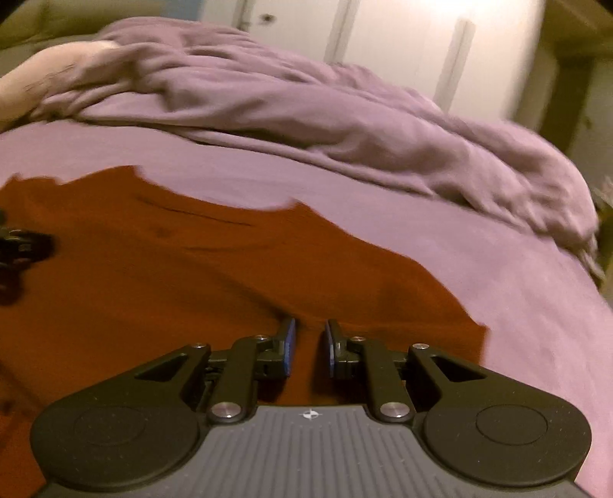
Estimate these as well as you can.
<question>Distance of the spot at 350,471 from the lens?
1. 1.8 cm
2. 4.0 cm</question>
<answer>2</answer>
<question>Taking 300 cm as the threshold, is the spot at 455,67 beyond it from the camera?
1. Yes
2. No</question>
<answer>2</answer>
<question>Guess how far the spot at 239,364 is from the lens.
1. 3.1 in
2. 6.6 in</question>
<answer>1</answer>
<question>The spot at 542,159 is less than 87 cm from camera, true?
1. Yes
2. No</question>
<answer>1</answer>
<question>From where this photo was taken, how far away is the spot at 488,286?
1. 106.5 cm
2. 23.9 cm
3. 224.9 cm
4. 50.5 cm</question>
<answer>2</answer>
